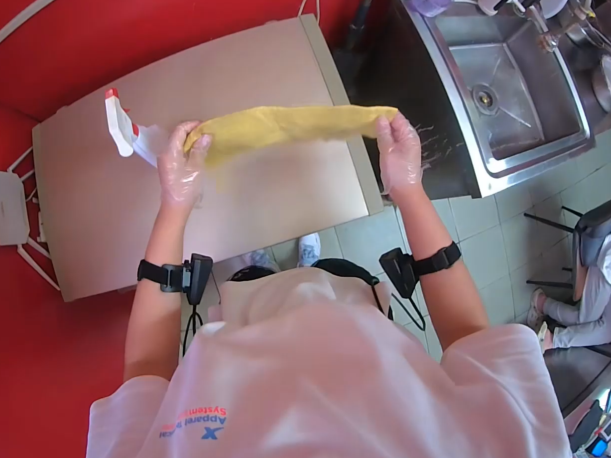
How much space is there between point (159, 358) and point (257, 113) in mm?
317

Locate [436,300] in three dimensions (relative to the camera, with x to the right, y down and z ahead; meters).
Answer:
(0.173, 0.097, 0.372)

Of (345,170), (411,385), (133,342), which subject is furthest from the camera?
(345,170)

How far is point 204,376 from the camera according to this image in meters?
0.233

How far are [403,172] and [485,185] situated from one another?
0.386 m

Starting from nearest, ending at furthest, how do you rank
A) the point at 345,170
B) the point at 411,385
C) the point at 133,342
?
the point at 411,385 < the point at 133,342 < the point at 345,170

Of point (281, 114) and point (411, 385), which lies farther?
point (281, 114)

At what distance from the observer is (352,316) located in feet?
1.092

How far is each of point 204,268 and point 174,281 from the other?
0.052 meters

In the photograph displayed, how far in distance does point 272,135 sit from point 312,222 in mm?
264

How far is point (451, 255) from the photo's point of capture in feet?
1.212

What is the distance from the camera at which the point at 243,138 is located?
15.82 inches

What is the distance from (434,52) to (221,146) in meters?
0.548

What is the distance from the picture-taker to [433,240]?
1.232 feet

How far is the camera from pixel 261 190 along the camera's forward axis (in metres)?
0.653

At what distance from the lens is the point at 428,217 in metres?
0.377

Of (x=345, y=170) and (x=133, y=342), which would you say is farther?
(x=345, y=170)

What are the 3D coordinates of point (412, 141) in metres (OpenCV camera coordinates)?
(0.136, -0.108, 0.358)

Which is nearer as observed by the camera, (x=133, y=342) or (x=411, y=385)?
(x=411, y=385)

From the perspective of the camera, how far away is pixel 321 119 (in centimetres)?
36.3

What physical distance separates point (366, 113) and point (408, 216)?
14.5 centimetres

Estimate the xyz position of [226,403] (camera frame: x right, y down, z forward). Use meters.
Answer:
(-0.060, 0.139, 0.208)

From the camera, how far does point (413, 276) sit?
39.6 cm
